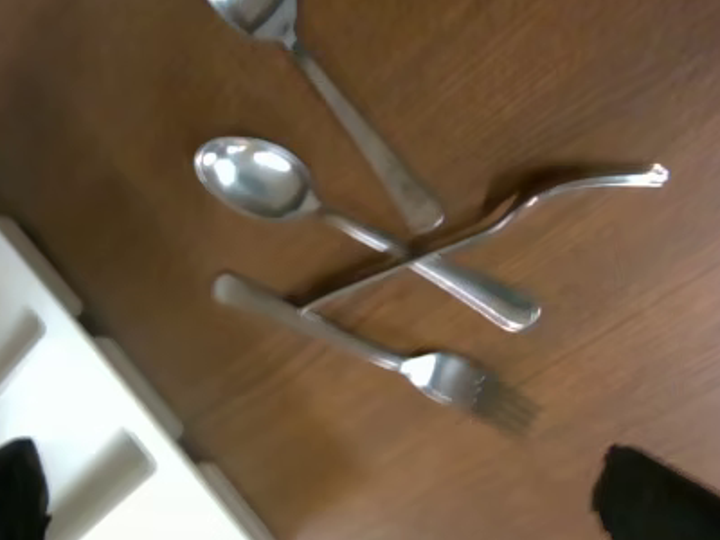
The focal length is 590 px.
The actual distance between point <278, 492> and point <276, 173> is close to twenty centimetres.
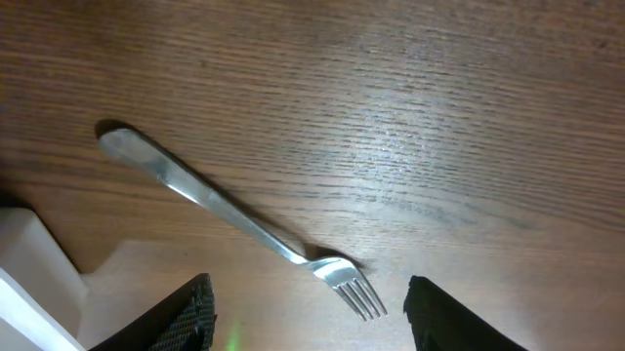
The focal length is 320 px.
The actual distance between point <321, 79> and point <118, 27> is close to seven centimetres.
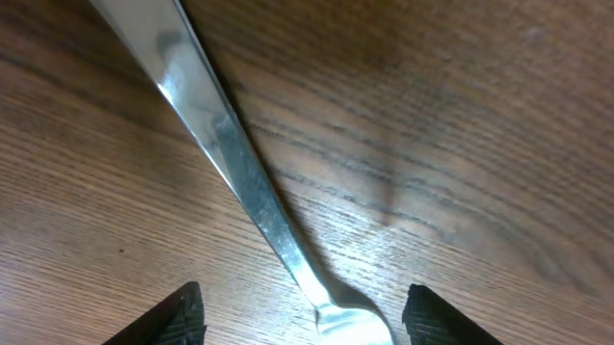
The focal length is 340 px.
The actual distance between point <435, 67> and point <237, 67> is close to five centimetres.
